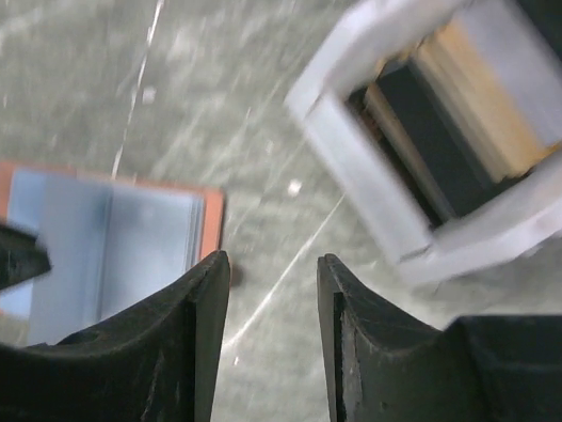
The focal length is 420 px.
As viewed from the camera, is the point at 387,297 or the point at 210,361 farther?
the point at 387,297

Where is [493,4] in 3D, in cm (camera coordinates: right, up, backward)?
(11.1, 10.8, -21.6)

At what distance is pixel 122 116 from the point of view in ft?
0.896

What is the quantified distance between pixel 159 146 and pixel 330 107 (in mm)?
120

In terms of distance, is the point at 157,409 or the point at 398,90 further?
the point at 398,90

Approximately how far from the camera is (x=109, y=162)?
27.5cm

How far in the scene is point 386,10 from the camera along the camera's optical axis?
17.8 centimetres

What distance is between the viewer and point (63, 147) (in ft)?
0.920

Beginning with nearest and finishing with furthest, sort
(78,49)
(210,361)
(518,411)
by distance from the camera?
1. (518,411)
2. (210,361)
3. (78,49)

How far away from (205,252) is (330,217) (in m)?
0.080

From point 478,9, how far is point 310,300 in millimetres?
186

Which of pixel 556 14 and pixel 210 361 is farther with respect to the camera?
pixel 556 14

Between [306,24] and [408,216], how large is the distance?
0.135m

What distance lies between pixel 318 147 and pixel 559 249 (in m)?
0.148

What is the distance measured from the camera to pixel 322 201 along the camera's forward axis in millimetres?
252

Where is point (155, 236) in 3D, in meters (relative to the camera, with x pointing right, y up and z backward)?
(-0.080, -0.016, -0.269)

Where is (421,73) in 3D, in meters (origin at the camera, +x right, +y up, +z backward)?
(0.075, 0.073, -0.220)

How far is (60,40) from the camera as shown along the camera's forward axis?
280mm

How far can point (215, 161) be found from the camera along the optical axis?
0.263 metres

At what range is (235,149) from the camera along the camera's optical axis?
26.1 centimetres

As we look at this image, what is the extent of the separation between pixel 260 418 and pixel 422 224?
159 mm

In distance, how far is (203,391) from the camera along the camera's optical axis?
0.350 feet

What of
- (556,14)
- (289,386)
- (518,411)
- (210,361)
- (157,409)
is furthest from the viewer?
(289,386)
